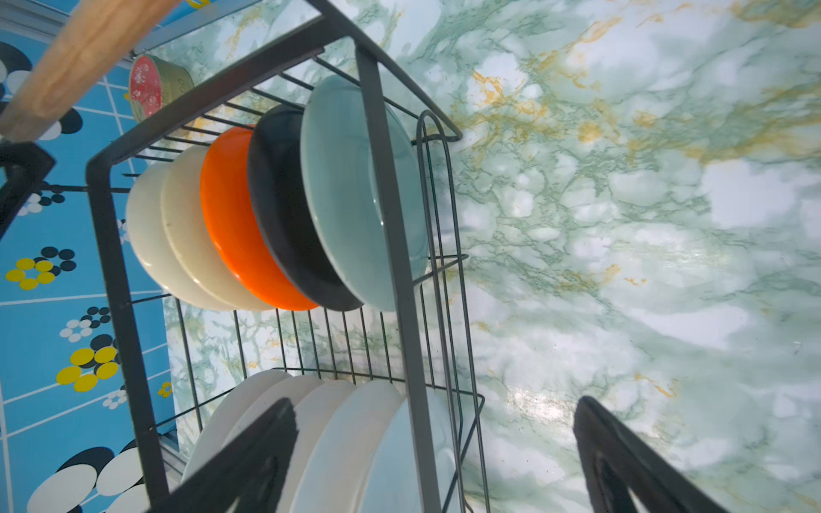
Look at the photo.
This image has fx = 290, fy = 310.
Prompt: To set a cup down right next to the wooden handle, which side of the image should it go on, right or left?
A: right
B: left
Response: B

Prompt: Suppose a half-photo thumbnail must include the wooden handle. Which half, left or right, should it show?
A: right
B: left
Response: B

